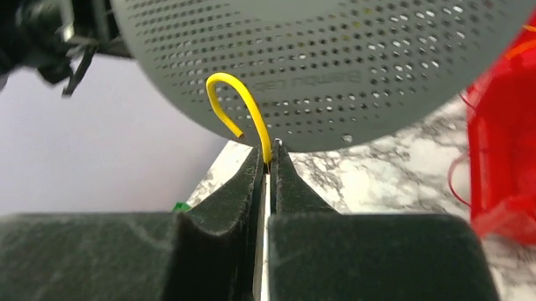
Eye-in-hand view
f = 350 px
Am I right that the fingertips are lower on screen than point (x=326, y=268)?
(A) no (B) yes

A

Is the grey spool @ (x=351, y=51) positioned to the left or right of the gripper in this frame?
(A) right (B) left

A

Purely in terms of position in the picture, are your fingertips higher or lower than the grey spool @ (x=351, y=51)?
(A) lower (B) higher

A

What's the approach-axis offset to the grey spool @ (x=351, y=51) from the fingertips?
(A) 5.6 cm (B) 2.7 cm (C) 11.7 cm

B

